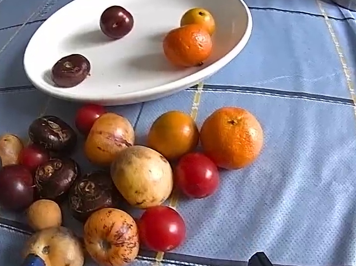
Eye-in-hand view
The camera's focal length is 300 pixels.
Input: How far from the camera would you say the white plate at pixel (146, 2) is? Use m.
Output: around 0.361m
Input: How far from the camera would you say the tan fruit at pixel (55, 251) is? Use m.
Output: around 0.191m
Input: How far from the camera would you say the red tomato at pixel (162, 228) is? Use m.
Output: around 0.190m
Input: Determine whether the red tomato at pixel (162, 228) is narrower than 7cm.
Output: yes
